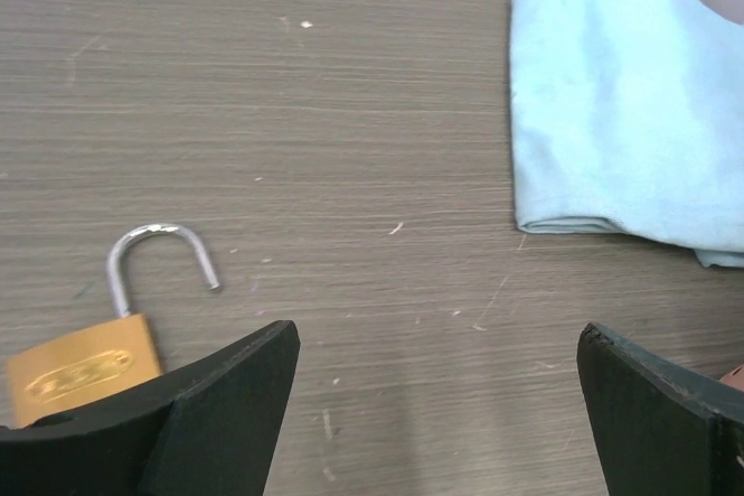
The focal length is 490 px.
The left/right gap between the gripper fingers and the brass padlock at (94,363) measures 17.9 cm to the left.
